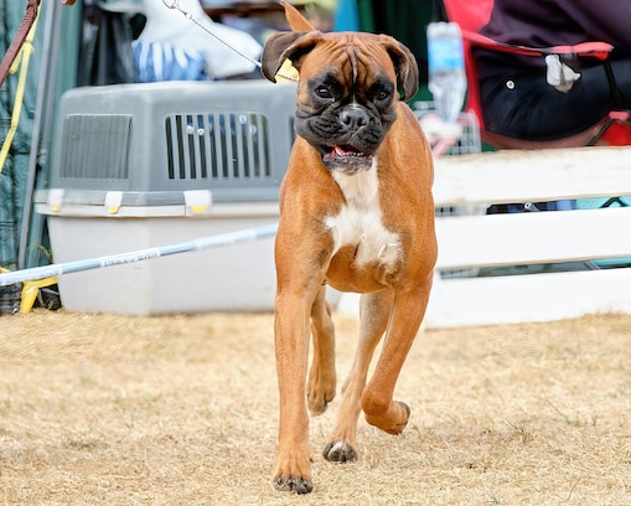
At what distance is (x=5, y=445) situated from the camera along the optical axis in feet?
25.4

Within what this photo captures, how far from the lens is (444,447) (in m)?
7.37

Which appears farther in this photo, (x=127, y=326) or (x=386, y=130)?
(x=127, y=326)

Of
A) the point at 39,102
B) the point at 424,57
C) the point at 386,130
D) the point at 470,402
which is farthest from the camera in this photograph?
the point at 424,57

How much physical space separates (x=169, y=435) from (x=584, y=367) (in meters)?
2.71

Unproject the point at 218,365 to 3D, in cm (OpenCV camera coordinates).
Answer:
(-44, 51, 1117)

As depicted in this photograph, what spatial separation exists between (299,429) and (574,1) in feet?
11.9

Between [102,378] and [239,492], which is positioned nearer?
[239,492]

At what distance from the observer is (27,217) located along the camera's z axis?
9629mm

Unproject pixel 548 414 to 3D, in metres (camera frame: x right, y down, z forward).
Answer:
(0.79, 0.55, 8.33)

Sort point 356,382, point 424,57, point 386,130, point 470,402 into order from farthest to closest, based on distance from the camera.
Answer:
point 424,57 > point 470,402 > point 356,382 > point 386,130

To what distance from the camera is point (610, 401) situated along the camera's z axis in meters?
8.77

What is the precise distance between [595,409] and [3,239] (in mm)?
2471

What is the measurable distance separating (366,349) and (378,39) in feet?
4.44

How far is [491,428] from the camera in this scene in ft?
25.9

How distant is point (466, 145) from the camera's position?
11.1m

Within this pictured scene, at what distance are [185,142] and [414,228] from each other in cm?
426

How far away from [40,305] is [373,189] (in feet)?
5.72

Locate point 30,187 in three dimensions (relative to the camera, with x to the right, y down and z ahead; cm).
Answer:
(-120, -27, 1029)

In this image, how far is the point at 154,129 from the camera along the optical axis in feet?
34.2

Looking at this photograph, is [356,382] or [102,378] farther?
[102,378]

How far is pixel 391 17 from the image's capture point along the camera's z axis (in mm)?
14080

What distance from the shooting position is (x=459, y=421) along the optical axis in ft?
27.0
